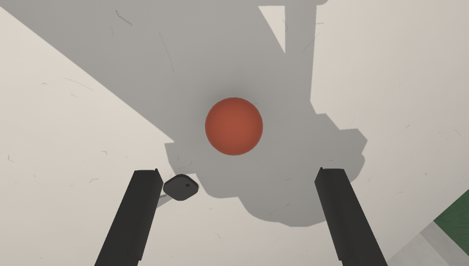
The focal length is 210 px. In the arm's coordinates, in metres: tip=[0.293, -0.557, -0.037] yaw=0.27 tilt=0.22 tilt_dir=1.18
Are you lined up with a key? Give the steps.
Key: at (178, 189)
Going straight down, the gripper lands at: (233, 152)
Offset right in the picture ~ -0.049 m
Offset up in the picture ~ -0.065 m
Picture right, in the arm's axes = (cos(yaw), sin(yaw)) = (cos(0.27), sin(0.27)) = (0.964, 0.267)
Picture up, in the arm's axes = (-sin(yaw), cos(yaw)) = (-0.267, 0.964)
Move = offset right * picture right + offset up * picture up = -0.049 * (0.964, 0.267) + (-0.065) * (-0.267, 0.964) = (-0.030, -0.076) m
New position = tip + move = (0.293, -0.557) + (-0.030, -0.076) = (0.263, -0.633) m
Distance to move = sqrt((-0.030)**2 + (-0.076)**2) = 0.082 m
Lined up (within 0.02 m)? 0.082 >= 0.02, so no
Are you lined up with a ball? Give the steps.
Ball: at (234, 126)
Going straight down, the gripper lands at: (233, 152)
Offset right in the picture ~ 0.001 m
Offset up in the picture ~ 0.018 m
Picture right, in the arm's axes = (cos(yaw), sin(yaw)) = (cos(0.27), sin(0.27)) = (0.964, 0.267)
Picture up, in the arm's axes = (-sin(yaw), cos(yaw)) = (-0.267, 0.964)
Move = offset right * picture right + offset up * picture up = 0.001 * (0.964, 0.267) + 0.018 * (-0.267, 0.964) = (-0.004, 0.018) m
New position = tip + move = (0.293, -0.557) + (-0.004, 0.018) = (0.289, -0.539) m
Distance to move = sqrt((-0.004)**2 + 0.018**2) = 0.018 m
Lined up (within 0.02 m)? 0.018 < 0.02, so yes
